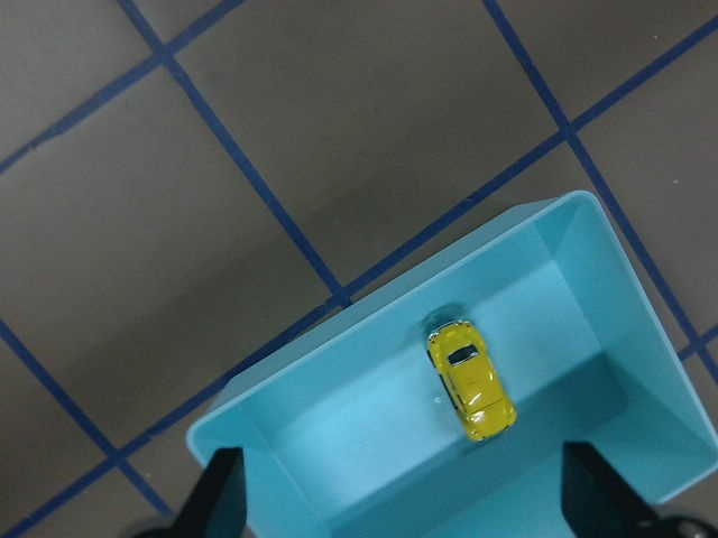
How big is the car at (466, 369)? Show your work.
Actual size ≈ 10.3 cm
Endpoints: (444, 324), (498, 433)
Apparent size = sqrt((498 - 444)^2 + (433 - 324)^2) = 122 px
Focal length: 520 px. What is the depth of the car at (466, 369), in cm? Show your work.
Depth = focal length * actual size / apparent size = 520 * 10.3 / 122 = 43.9 cm
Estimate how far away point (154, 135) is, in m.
0.416
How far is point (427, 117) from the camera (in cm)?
43.2
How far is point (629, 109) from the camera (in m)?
0.446
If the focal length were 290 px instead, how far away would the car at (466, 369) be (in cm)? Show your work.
Depth = focal length * actual size / apparent size = 290 * 10.3 / 122 = 24.5 cm
